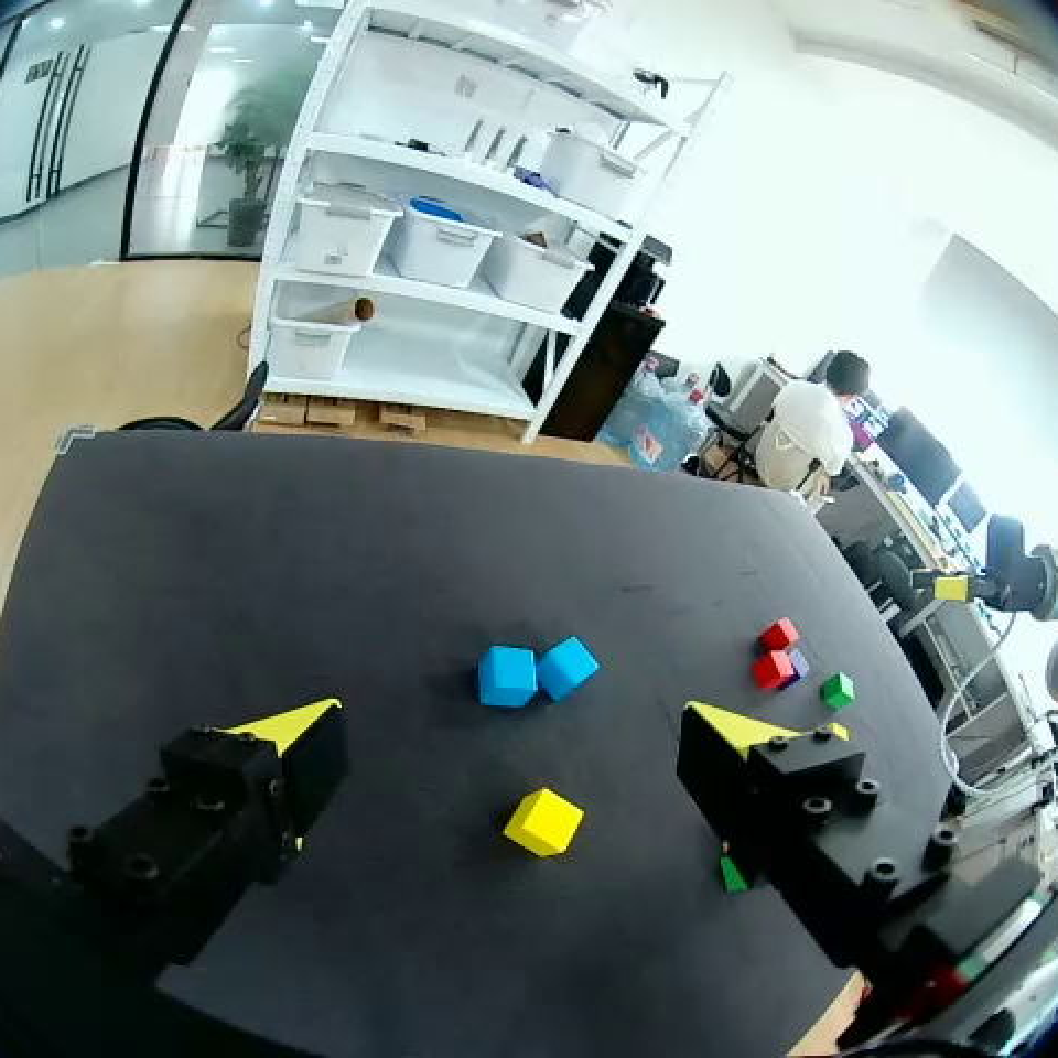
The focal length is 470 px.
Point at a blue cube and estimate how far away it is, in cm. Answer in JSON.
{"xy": [505, 666], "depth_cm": 28.9}
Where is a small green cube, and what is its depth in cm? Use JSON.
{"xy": [838, 693], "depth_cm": 42.8}
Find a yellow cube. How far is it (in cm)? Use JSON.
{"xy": [545, 821], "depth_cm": 22.8}
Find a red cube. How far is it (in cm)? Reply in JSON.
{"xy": [770, 671], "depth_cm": 40.7}
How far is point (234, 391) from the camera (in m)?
1.503
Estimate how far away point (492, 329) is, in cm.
193.6
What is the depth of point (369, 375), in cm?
156.6
